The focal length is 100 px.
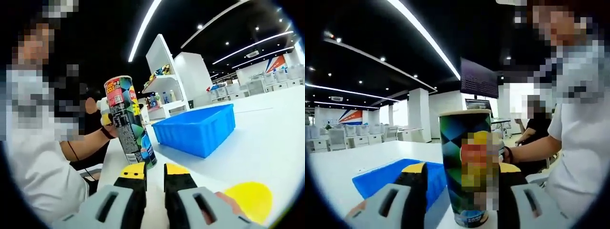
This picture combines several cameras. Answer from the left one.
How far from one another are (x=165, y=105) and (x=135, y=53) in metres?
2.025

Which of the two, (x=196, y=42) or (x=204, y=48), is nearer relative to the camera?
(x=196, y=42)

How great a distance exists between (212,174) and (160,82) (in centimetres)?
137.5

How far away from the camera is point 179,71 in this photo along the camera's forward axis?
122.07 inches

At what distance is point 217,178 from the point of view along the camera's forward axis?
0.334ft

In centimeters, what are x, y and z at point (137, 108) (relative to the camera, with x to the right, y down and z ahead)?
(-4.1, -1.2, 20.3)

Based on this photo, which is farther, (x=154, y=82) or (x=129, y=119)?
(x=154, y=82)

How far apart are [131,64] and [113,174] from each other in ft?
12.739

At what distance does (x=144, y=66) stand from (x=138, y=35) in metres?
2.140

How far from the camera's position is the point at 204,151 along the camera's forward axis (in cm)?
16.3

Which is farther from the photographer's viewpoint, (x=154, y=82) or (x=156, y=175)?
(x=154, y=82)

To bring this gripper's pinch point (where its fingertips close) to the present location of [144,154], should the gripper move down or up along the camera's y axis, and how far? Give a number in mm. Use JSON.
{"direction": "down", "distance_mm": 24}

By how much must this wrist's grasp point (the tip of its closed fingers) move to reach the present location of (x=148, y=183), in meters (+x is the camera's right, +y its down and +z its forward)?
(-0.027, 0.063, 0.018)

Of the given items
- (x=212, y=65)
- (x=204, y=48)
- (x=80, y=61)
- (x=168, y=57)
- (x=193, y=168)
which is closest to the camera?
(x=193, y=168)

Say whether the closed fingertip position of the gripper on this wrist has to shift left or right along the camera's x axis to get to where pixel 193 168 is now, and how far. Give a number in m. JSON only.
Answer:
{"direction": "right", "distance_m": 0.052}

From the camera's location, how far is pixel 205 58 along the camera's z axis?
3962mm

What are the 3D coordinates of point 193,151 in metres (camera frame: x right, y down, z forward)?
(0.075, 0.076, 0.191)

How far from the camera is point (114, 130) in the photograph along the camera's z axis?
322mm

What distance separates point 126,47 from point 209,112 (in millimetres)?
3051

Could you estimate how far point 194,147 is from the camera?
186 mm

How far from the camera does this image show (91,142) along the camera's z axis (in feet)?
1.000

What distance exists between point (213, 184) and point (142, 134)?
0.156 metres

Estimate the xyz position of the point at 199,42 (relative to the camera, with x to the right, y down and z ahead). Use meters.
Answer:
(1.542, -2.659, 2.773)

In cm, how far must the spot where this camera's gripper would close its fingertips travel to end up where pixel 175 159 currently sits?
9.7

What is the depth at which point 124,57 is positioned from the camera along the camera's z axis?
2.848m

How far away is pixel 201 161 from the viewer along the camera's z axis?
0.164 m

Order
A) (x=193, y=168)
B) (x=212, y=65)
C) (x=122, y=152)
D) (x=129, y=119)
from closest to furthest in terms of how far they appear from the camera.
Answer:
(x=193, y=168) → (x=129, y=119) → (x=122, y=152) → (x=212, y=65)
